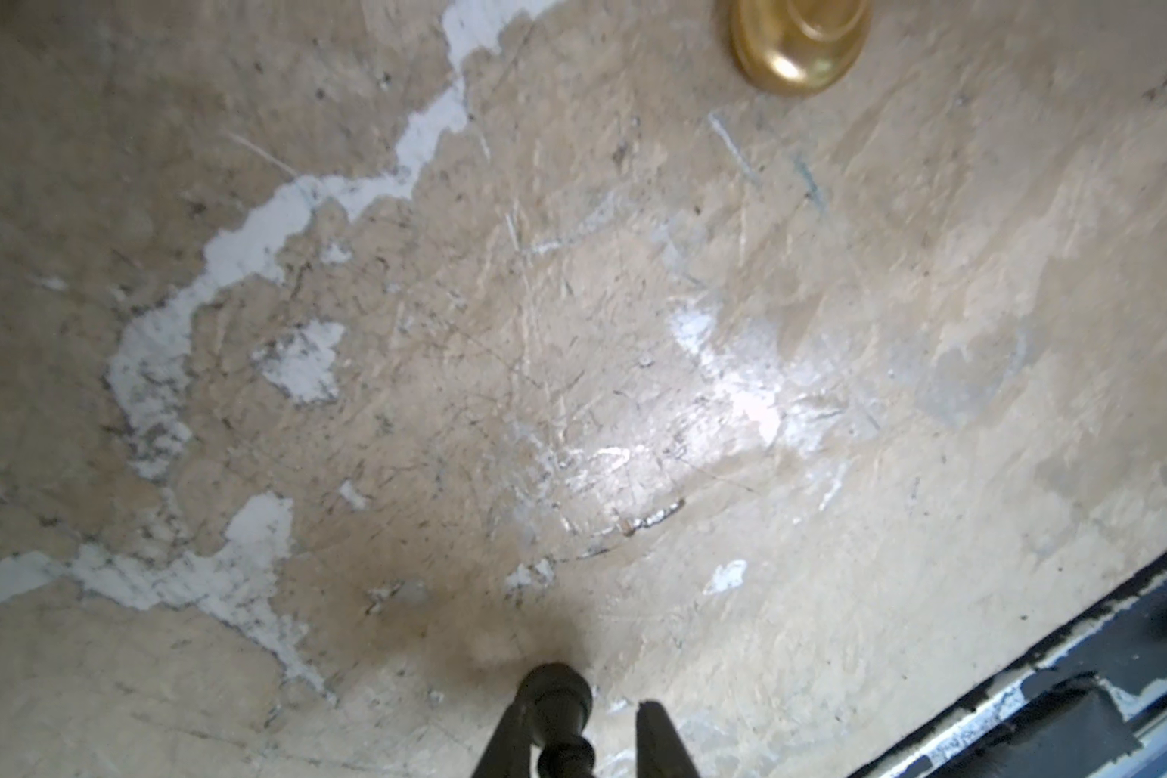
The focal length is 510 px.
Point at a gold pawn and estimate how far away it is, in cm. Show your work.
Location: (799, 42)
Opposite edges: (734, 47), (861, 47)
Span in the image = 861 − 734 = 127 px
Real span ≈ 2.2 cm
Depth = focal length × real span ÷ span in the image = 510 × 2.2 ÷ 127 = 8.8 cm
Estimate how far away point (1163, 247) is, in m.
0.123
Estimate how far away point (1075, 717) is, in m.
0.148
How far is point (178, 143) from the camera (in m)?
0.081
